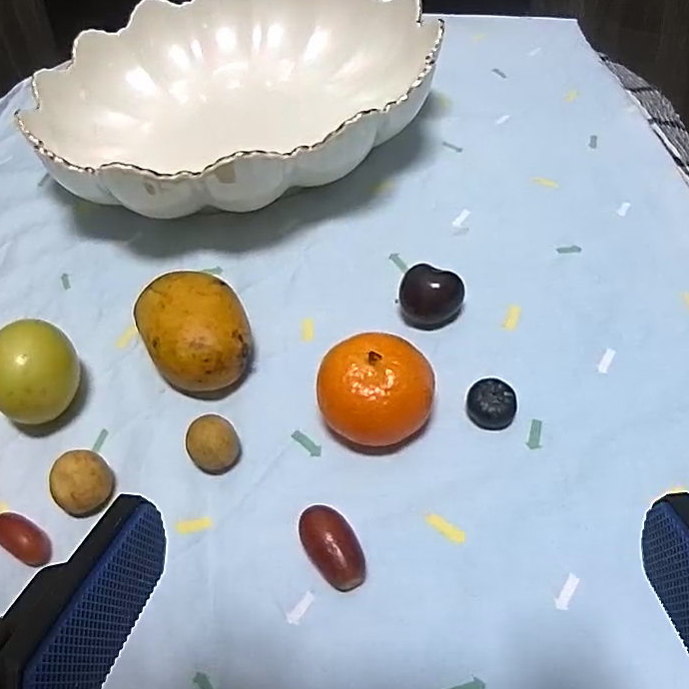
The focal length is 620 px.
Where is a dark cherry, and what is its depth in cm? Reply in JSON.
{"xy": [430, 297], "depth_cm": 27.8}
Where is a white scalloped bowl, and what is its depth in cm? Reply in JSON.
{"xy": [234, 104], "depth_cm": 42.6}
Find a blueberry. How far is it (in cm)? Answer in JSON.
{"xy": [490, 401], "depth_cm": 24.9}
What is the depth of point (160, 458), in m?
0.245
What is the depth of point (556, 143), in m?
0.384
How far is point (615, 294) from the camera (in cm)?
29.7
